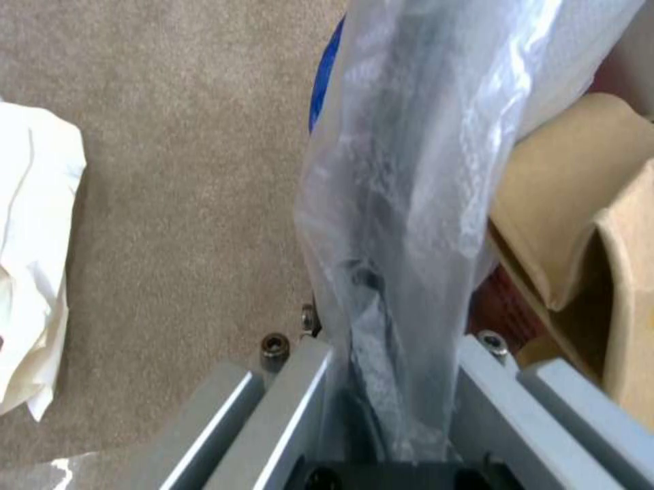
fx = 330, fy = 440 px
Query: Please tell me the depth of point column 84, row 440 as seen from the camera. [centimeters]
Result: ~30.3 cm
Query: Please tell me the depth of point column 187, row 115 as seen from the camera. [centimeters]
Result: ~38.9 cm
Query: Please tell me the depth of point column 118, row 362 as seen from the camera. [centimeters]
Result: ~32.4 cm
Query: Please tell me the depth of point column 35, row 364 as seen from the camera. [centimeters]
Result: ~27.8 cm
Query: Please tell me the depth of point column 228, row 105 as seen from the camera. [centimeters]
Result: ~39.6 cm
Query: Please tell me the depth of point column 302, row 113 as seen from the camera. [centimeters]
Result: ~41.2 cm
